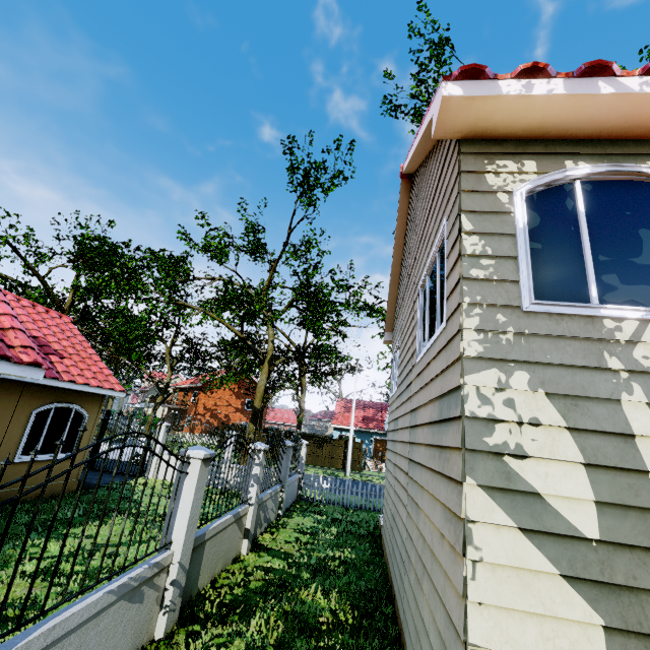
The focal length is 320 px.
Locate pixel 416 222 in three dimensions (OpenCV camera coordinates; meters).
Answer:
(1.89, -2.10, 6.67)

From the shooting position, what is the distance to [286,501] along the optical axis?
1191cm

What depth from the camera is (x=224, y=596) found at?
218 inches

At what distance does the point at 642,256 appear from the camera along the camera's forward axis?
299 centimetres

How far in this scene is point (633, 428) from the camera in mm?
2496

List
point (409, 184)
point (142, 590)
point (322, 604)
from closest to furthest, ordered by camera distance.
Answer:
point (142, 590), point (322, 604), point (409, 184)

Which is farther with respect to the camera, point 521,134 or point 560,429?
point 521,134

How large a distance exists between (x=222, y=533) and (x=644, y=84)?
338 inches

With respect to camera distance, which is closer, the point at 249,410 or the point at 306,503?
the point at 306,503

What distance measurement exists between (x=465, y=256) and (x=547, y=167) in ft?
4.45

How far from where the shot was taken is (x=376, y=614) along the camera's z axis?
5316mm

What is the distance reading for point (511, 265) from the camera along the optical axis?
3035mm

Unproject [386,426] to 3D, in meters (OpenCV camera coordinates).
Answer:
(2.13, 3.51, 11.27)

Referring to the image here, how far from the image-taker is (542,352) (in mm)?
2748

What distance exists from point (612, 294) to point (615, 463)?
1452 millimetres

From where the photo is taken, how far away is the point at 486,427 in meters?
2.62

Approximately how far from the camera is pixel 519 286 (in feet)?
9.72

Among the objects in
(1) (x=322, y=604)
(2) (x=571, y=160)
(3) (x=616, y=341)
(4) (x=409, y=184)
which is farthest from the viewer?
(4) (x=409, y=184)

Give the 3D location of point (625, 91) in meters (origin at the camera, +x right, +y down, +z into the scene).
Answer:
(2.72, -2.11, 2.95)

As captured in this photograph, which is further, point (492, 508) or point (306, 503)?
point (306, 503)

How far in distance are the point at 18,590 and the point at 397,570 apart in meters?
5.89

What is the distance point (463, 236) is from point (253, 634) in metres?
5.91

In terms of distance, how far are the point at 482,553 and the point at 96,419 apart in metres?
13.0
